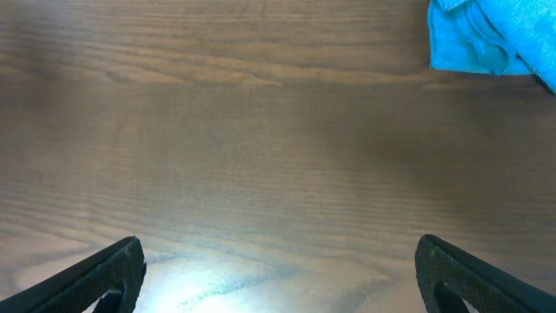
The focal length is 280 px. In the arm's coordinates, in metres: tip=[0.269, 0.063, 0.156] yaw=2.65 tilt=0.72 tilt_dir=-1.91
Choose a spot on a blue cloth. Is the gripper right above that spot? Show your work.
Blue cloth: pixel (493, 35)
Where the gripper would land: (300, 244)
Error right in the picture ≈ 0.181 m
Error up in the picture ≈ 0.184 m
Picture right, in the arm's axes = (cos(yaw), sin(yaw)) = (cos(2.65), sin(2.65)) = (-0.882, 0.472)
Picture up, in the arm's axes = (-sin(yaw), cos(yaw)) = (-0.472, -0.882)
Move = error right × picture right + error up × picture up = 0.181 × (-0.882, 0.472) + 0.184 × (-0.472, -0.882) = (-0.246, -0.077) m
New position = tip + move = (0.269, 0.063) + (-0.246, -0.077) = (0.023, -0.014) m
Distance to move = √((-0.246)² + (-0.077)²) = 0.258 m
Lined up (within 0.02 m)? 0.258 ≥ 0.02, so no
